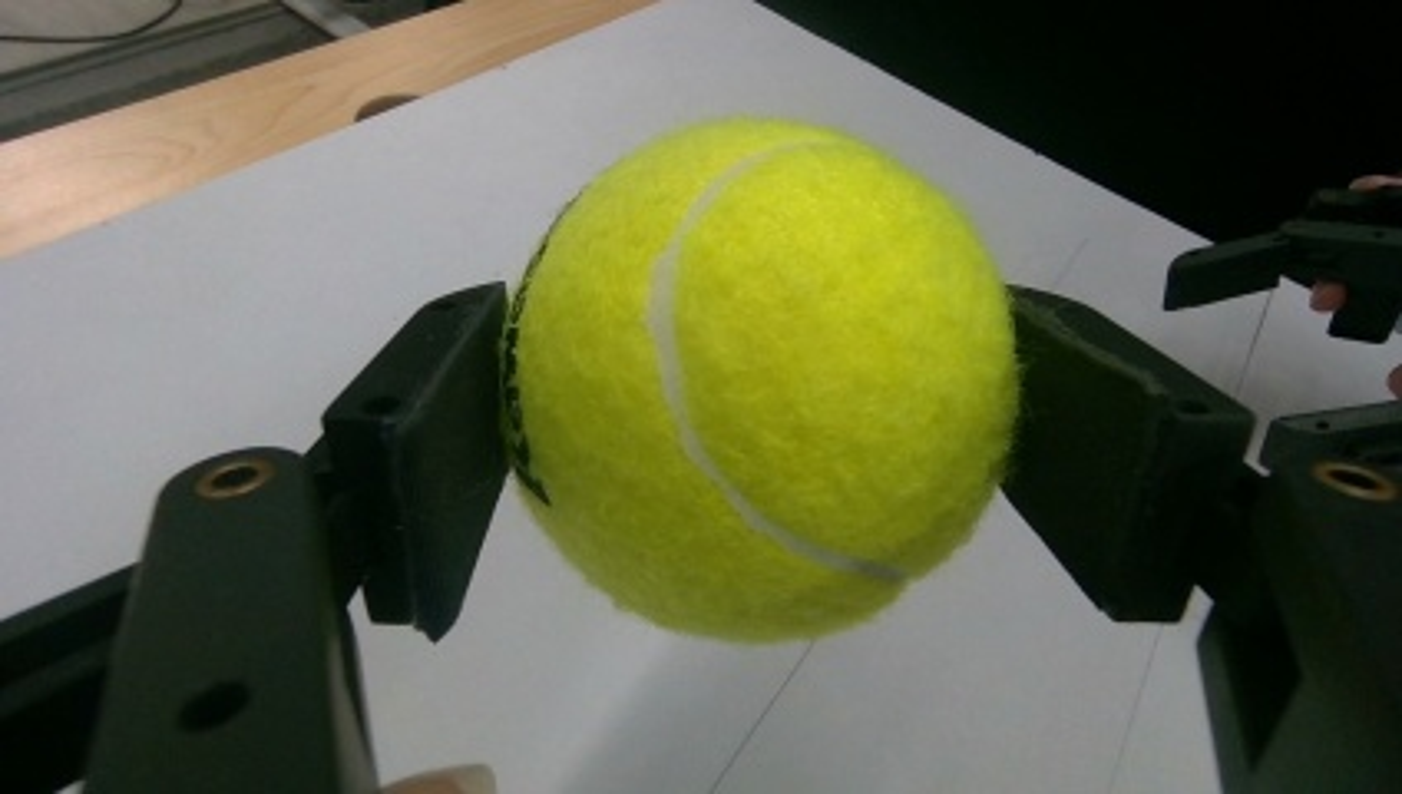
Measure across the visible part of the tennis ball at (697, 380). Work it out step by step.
Actual size ≈ 6.5 cm
Opposite edges: (504, 380), (1013, 380)
Size in the image = 1013 - 504 = 509 px
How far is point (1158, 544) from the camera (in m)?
0.081
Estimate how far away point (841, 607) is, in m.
0.089
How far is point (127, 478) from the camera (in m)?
0.213
